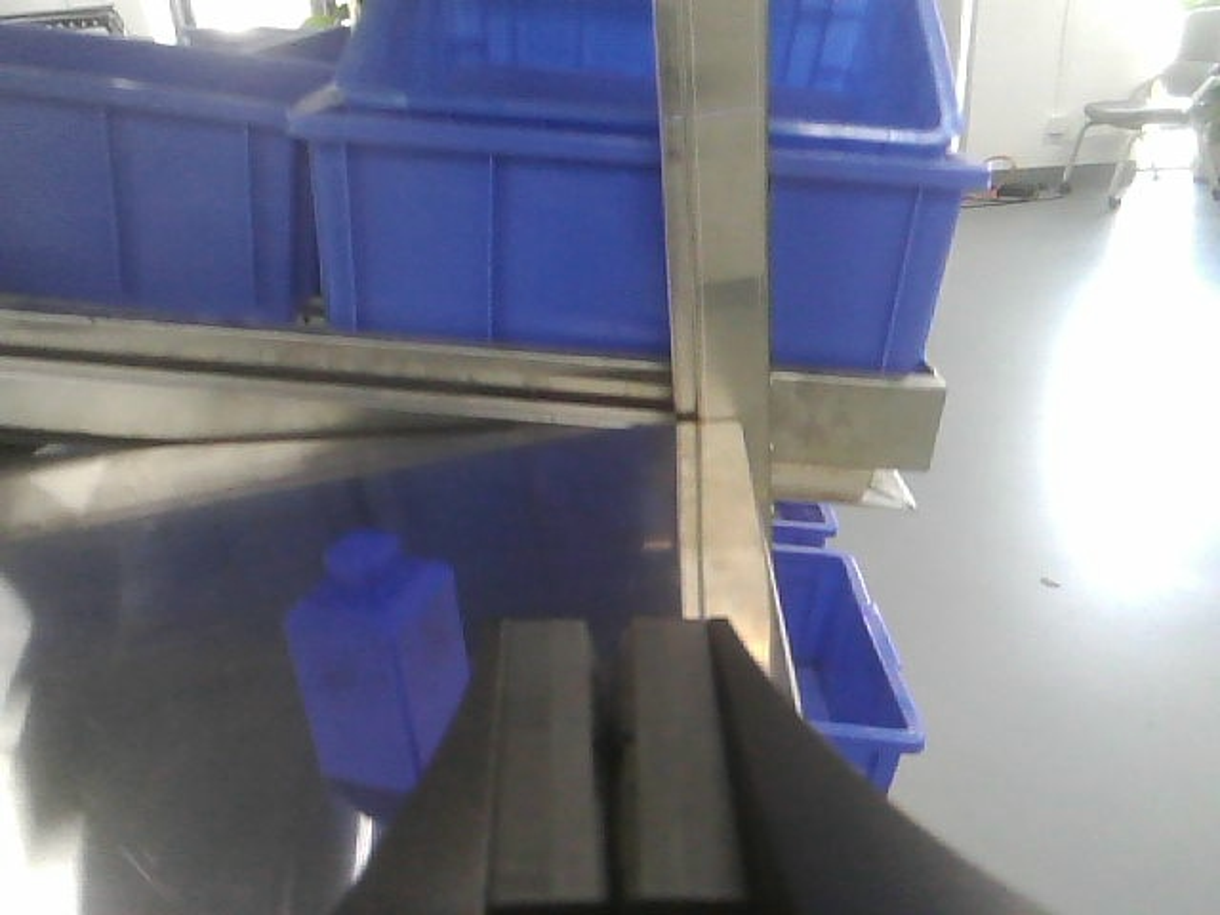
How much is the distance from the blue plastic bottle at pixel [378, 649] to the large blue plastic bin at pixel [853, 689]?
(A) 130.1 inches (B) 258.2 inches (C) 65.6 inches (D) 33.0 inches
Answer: D
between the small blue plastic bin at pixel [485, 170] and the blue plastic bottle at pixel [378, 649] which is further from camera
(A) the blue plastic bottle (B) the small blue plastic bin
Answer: B
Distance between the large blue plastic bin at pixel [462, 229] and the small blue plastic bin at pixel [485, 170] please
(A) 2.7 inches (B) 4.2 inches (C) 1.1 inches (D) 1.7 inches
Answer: D
